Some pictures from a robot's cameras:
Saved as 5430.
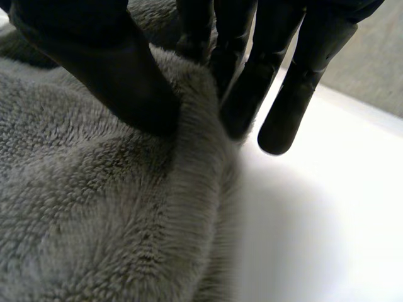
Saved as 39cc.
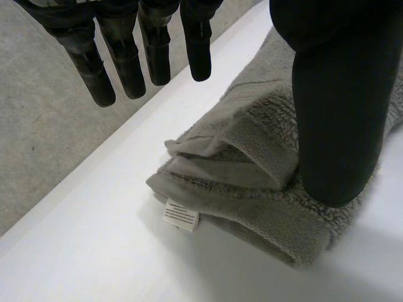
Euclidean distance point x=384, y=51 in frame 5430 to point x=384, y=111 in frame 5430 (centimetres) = 12.2
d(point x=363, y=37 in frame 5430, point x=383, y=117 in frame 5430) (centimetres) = 18.9
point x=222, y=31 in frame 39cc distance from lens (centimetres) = 84.4
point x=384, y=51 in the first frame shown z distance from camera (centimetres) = 50.1
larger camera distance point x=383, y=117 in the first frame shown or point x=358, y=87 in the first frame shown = point x=358, y=87 in the first frame shown
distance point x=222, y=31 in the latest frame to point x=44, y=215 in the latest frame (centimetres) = 75.5
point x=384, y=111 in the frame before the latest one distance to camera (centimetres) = 51.0
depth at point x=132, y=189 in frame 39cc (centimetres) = 37.1
